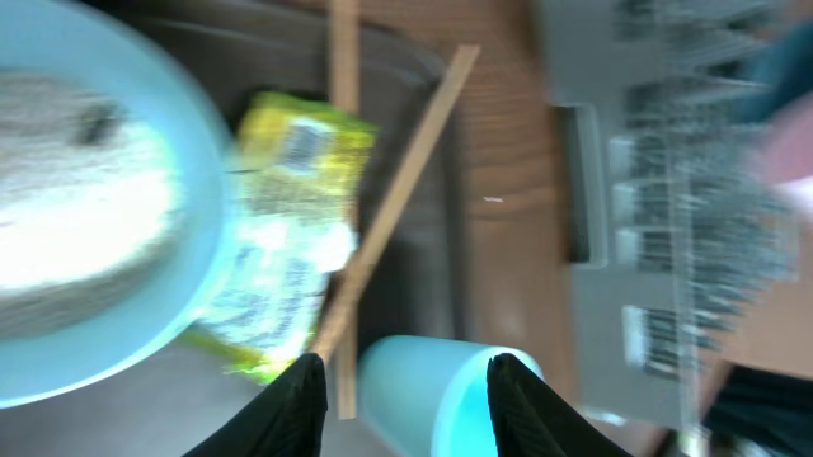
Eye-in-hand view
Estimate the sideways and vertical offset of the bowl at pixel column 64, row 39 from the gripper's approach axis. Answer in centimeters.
Shift 11.4cm left and 6.9cm up.

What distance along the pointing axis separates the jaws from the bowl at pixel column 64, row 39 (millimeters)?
Approx. 79mm.

